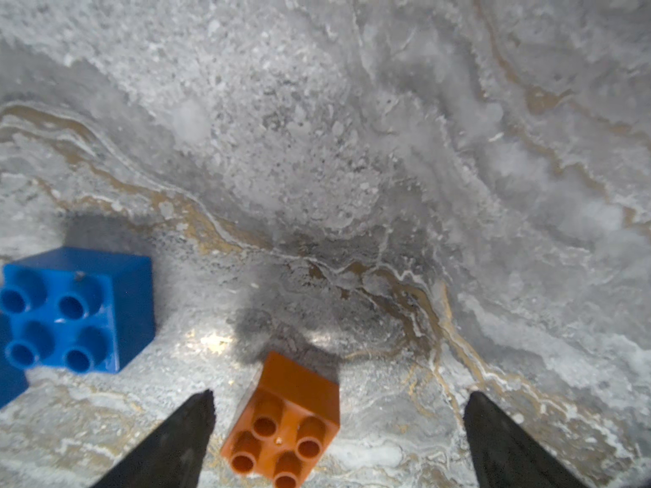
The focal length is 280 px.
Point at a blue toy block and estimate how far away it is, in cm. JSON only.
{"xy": [76, 300], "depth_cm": 8.6}
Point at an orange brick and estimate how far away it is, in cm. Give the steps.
Pixel: (288, 424)
Edge pixels: (245, 407), (326, 447)
Apparent size = √((326 - 245)² + (447 - 407)²) = 90 px
Physical size ≈ 3.0 cm
Distance from the camera = focal length · physical size / apparent size = 280 · 3.0 / 90 = 9.3 cm
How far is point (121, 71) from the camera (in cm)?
8.8
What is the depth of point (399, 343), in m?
0.11
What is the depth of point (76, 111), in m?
0.09
